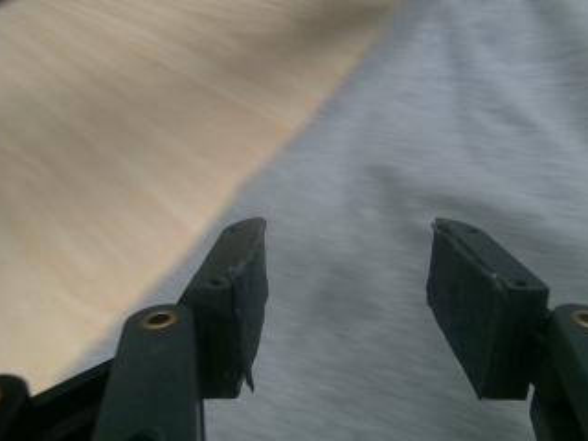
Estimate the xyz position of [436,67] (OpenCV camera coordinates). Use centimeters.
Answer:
(8.8, -9.5, 24.3)

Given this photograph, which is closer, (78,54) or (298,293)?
(298,293)

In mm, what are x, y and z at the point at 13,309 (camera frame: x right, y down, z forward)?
(-134, 43, 196)

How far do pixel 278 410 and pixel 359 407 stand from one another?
30 mm

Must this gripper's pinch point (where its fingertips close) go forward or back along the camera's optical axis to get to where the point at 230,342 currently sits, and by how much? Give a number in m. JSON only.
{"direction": "back", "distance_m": 0.037}

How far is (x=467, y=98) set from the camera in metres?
0.224

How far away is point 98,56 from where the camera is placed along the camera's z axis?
319mm

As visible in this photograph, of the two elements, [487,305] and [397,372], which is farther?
[397,372]

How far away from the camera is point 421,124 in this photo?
0.218 metres

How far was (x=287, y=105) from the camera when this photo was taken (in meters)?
0.245

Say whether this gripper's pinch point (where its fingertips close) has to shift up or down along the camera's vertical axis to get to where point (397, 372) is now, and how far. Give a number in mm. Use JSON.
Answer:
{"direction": "down", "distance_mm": 51}

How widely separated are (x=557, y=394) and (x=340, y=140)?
0.174m

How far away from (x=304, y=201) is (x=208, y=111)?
100mm

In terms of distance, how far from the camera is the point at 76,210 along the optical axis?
0.226 m

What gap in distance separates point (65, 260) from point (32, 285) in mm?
19

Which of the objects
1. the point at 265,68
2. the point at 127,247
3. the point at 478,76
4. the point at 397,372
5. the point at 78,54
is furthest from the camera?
the point at 78,54

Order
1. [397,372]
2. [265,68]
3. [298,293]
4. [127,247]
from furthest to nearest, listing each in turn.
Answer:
[265,68] > [127,247] > [298,293] > [397,372]

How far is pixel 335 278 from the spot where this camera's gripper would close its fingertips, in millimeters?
66

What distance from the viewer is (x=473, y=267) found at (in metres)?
0.080

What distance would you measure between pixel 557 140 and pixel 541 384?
0.171 m

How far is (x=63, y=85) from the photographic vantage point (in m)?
0.303

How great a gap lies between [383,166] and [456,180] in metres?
0.037

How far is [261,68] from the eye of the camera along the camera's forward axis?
272 mm

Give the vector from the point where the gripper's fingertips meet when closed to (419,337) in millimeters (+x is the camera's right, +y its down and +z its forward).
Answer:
(36, 39, 43)

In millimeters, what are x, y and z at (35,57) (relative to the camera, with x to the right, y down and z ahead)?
(-211, -133, 334)

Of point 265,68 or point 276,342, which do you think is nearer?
point 276,342

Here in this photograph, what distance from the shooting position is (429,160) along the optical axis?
203 millimetres
